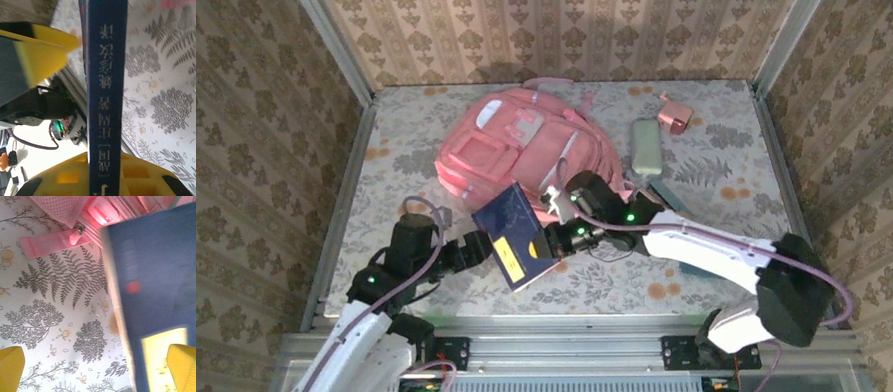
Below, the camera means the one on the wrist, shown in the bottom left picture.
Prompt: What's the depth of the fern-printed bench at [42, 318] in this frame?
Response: Approximately 0.197 m.

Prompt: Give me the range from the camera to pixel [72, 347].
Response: 0.219 m.

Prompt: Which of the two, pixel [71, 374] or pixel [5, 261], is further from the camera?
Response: Pixel [71, 374].

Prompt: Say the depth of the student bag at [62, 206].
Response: It's about 0.170 m away.

